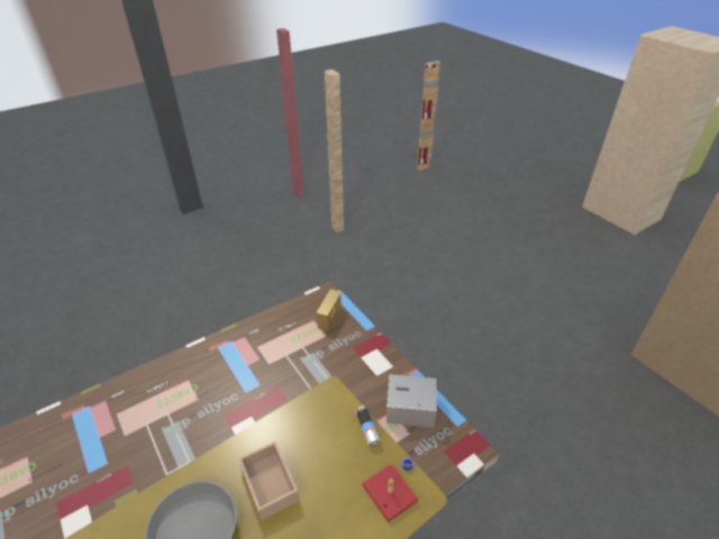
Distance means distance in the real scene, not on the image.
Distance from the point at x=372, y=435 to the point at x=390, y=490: 9.6 centimetres
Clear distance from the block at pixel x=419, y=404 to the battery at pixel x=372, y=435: 2.5 centimetres
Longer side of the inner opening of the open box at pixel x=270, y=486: 8.5 centimetres
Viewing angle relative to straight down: 50°
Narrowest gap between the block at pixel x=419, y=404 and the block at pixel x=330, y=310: 19.1 centimetres
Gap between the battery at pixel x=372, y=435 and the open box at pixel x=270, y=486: 13.5 centimetres
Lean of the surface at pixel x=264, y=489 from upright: 90°
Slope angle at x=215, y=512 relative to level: 0°
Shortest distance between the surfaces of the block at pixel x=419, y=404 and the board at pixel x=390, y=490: 8.0 centimetres
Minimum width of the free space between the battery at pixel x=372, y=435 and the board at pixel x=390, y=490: 4.1 centimetres
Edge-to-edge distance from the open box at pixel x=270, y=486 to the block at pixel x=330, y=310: 27.9 centimetres
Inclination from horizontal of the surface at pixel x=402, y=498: 0°
